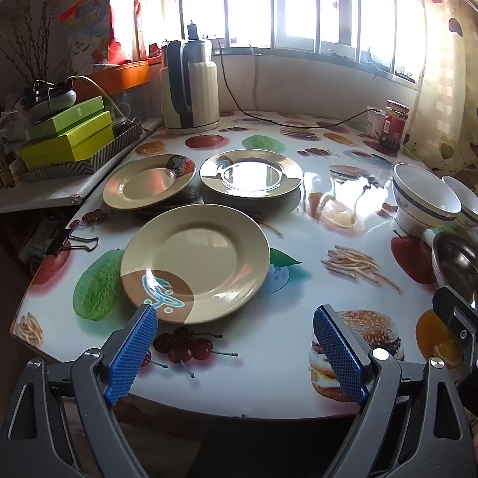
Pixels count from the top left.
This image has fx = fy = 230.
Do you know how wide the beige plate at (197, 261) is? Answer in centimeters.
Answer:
Probably around 14.6 cm.
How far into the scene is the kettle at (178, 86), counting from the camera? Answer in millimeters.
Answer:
354 mm, roughly.
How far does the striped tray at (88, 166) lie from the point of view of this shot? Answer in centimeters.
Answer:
It's about 37.8 cm away.
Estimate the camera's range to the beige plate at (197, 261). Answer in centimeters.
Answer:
Somewhere near 22.3 cm.
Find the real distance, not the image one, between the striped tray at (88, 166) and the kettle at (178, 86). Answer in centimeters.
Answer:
I get 24.4 cm.
